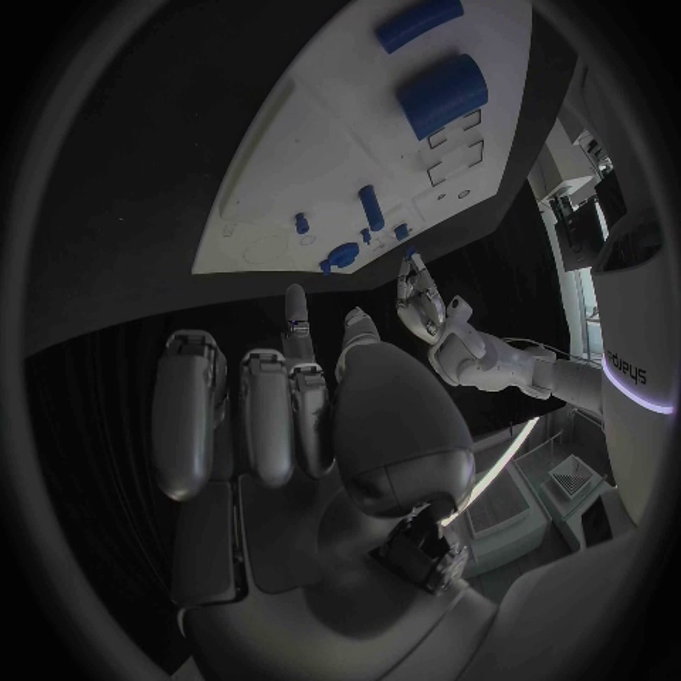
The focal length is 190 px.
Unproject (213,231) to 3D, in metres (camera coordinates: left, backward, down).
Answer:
(0.125, -0.160, -0.088)

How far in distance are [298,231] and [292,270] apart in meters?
0.16

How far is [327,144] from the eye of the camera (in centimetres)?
11.1

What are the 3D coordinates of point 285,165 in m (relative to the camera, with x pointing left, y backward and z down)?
(0.037, -0.116, -0.103)

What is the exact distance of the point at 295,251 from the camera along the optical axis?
279 millimetres

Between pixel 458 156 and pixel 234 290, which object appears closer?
pixel 458 156

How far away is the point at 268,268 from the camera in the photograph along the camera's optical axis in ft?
0.96

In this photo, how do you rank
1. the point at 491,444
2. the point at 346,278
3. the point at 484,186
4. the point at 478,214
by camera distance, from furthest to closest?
the point at 491,444, the point at 346,278, the point at 478,214, the point at 484,186

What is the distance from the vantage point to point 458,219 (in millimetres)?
357

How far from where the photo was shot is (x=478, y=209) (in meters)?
0.32

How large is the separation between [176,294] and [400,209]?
1.182ft

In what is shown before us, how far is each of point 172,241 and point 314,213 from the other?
156 millimetres

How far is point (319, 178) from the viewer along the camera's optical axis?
0.462 feet

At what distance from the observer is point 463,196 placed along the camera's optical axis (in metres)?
0.24

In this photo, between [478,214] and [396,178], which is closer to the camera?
[396,178]

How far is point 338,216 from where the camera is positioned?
0.21 meters

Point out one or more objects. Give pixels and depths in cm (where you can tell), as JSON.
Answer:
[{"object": "task board", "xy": [284, 158], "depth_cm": 10.9}, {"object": "thick blue cylinder", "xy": [443, 95]}]

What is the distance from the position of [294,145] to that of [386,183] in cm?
11.3
